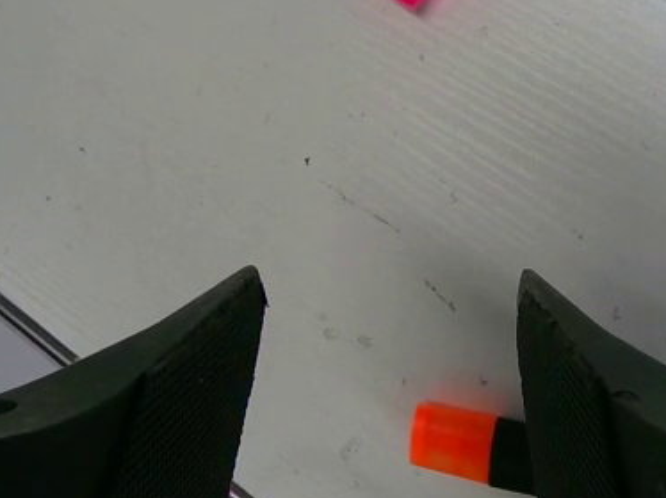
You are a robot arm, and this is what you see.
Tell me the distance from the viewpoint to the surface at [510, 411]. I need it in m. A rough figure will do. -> Its depth is about 0.26 m.
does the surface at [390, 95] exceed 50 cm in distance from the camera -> No.
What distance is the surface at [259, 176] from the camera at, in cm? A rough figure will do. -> It's roughly 29 cm from the lens.
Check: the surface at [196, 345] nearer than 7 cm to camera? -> No.
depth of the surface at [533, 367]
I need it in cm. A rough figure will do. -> The surface at [533, 367] sits about 12 cm away.
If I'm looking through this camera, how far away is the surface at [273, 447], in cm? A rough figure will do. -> About 32 cm from the camera.
